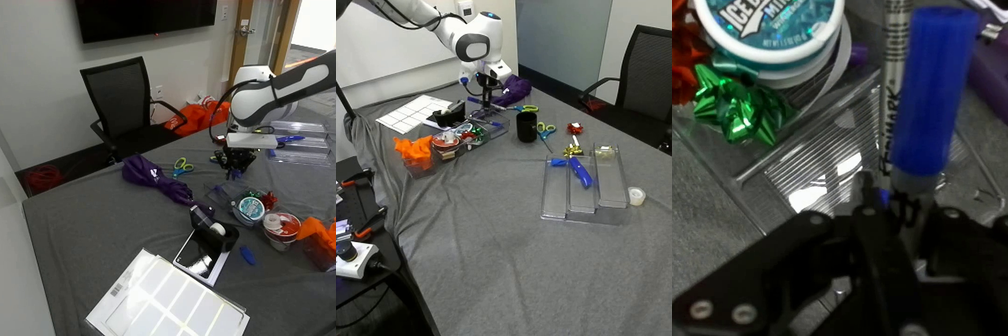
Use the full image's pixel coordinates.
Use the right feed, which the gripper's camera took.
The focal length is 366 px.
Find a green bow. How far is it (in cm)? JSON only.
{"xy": [741, 106], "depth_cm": 20.0}
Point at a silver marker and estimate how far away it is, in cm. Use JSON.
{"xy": [895, 52], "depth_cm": 19.0}
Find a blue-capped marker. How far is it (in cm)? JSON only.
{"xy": [933, 91], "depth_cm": 11.3}
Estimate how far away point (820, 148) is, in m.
0.264
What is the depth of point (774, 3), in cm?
19.2
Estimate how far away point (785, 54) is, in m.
0.189
